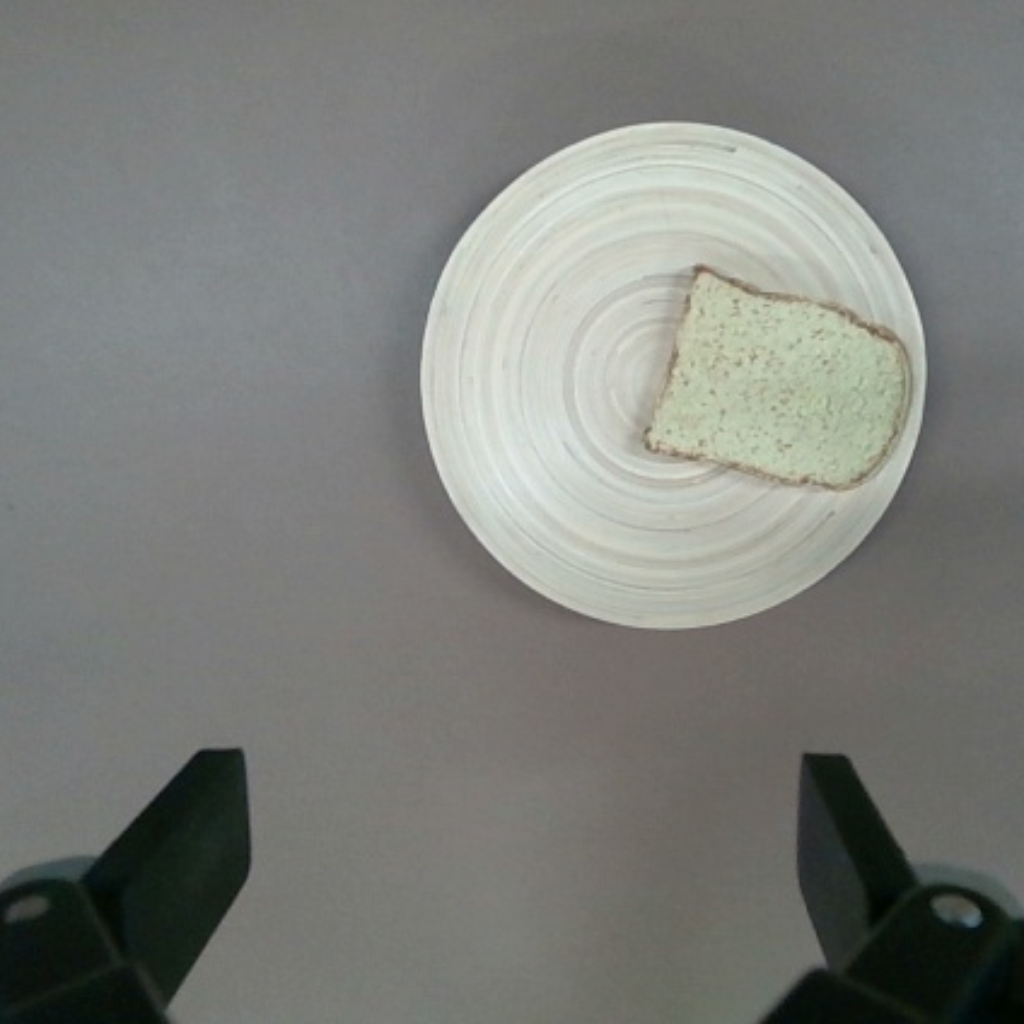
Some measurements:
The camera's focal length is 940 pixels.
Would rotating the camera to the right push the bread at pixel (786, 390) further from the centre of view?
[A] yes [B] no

B

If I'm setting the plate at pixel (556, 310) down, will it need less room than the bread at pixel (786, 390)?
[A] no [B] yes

A

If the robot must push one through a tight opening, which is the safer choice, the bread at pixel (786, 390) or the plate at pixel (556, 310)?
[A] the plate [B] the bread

B

